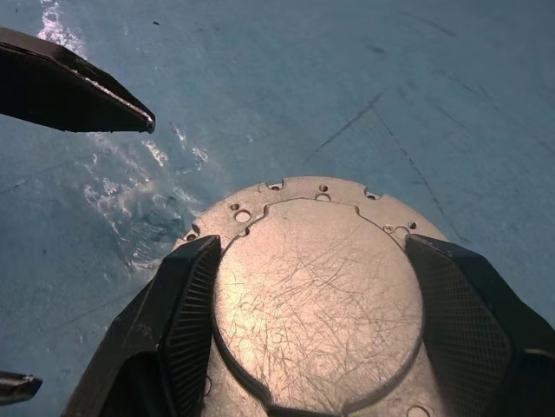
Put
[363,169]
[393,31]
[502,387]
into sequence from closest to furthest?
[502,387] < [363,169] < [393,31]

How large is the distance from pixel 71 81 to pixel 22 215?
0.261ft

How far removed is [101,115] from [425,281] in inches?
4.21

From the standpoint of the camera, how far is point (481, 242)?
0.523 ft

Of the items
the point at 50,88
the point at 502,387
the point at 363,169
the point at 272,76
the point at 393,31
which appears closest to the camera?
the point at 502,387

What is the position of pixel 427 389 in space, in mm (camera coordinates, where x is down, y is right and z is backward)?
(43, 36, -81)

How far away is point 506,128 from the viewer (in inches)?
8.13

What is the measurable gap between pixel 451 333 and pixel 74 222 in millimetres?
146

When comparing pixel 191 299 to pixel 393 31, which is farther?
pixel 393 31

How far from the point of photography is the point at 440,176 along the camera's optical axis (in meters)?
0.179

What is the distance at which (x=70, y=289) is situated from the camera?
0.434 ft

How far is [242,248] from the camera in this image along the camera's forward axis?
3.94 inches

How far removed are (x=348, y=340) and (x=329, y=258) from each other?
2.3 centimetres

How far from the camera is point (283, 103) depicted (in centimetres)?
19.6

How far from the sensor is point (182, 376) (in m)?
0.068

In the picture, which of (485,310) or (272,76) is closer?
(485,310)

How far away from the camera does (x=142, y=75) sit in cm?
19.6

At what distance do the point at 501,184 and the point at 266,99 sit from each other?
0.136m

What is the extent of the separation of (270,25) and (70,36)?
0.126 metres

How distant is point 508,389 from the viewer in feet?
0.198

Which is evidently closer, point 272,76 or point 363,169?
point 363,169

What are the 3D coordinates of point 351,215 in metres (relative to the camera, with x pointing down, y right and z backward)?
(0.002, 0.024, -0.107)

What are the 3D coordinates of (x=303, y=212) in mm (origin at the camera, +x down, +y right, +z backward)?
(1, 9, -107)
